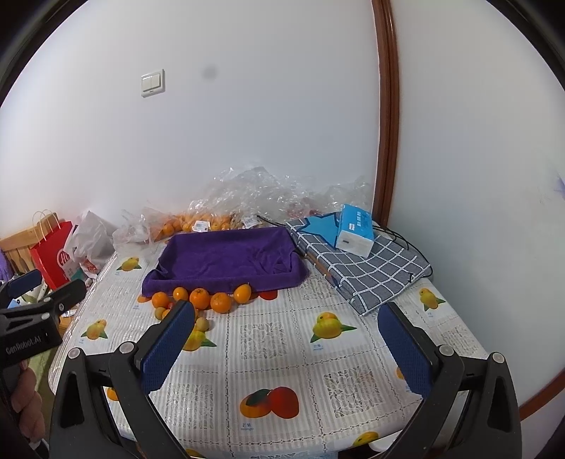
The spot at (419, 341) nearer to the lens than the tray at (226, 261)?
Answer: Yes.
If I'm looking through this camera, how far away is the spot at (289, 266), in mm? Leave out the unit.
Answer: 482
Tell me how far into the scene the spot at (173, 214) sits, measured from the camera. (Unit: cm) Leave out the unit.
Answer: 71.0
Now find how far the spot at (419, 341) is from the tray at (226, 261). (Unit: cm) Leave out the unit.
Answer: 49.9
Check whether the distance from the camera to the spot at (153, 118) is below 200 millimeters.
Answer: No.
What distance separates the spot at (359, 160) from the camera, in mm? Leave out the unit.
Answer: 724
